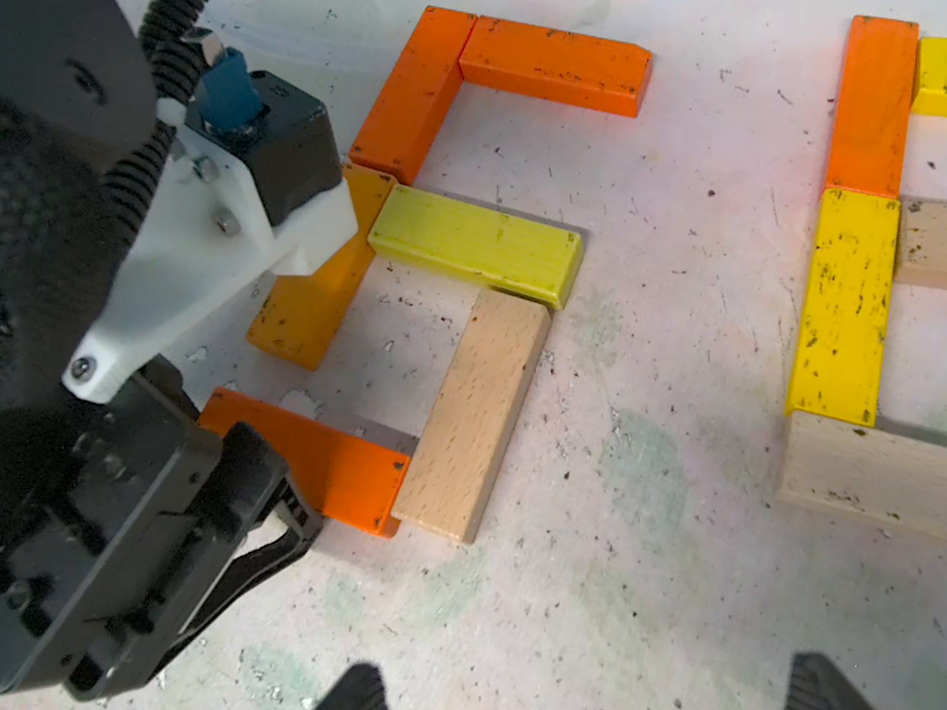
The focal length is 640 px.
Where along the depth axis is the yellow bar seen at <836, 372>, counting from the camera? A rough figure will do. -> Close to 24 cm.
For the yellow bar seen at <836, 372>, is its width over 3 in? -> no
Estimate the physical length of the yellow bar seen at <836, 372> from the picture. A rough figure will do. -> I'd guess 9 cm.
